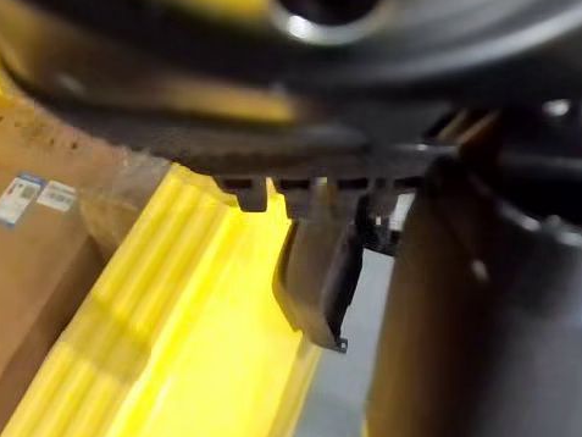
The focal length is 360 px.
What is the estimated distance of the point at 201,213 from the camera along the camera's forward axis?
18.2cm

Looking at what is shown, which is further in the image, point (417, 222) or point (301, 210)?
point (301, 210)

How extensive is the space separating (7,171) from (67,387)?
41.4 centimetres

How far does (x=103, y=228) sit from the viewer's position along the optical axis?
38.6cm

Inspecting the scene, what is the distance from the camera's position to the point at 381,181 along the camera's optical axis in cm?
9.2

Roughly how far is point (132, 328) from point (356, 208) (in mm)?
114

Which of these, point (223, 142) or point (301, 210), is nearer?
point (223, 142)

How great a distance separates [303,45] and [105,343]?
0.519 ft

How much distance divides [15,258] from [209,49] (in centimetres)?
45.7

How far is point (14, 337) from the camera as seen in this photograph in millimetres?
360

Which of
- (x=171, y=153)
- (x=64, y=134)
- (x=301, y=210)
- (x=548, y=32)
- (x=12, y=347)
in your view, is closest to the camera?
(x=548, y=32)

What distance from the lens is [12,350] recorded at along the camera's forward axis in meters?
0.353

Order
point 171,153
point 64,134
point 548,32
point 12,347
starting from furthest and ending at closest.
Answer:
point 64,134
point 12,347
point 171,153
point 548,32

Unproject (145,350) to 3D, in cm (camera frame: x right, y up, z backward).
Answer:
(-6.1, -5.6, -15.6)

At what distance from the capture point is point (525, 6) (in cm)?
4.0

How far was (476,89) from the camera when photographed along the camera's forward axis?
0.046 meters

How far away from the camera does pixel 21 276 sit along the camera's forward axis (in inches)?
15.41

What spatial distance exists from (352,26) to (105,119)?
0.116 ft

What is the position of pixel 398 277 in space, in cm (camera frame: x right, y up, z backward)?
(2.0, -1.1, -6.5)

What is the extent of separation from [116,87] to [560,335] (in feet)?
0.205

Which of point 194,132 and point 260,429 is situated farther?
point 260,429

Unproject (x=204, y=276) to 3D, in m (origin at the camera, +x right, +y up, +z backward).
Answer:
(-0.041, -0.028, -0.174)

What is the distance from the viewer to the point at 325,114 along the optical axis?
0.165ft
